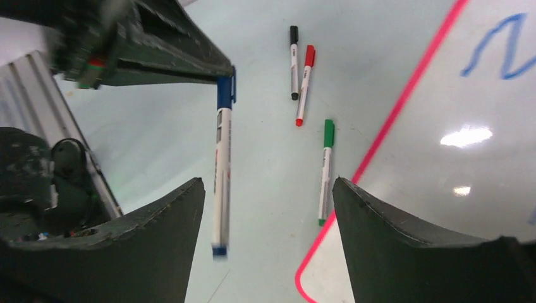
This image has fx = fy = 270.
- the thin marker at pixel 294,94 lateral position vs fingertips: right: 0.035 meters
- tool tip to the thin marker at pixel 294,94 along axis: 0.229 meters
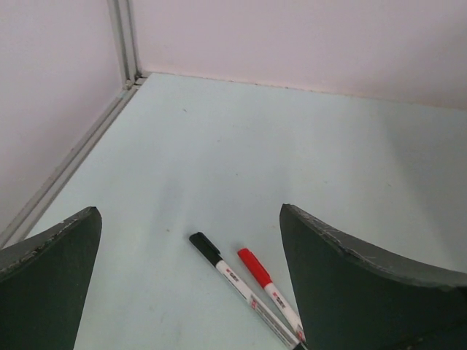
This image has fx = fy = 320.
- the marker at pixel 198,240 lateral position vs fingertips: right: 0.007 meters
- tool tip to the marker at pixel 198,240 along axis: 0.071 meters
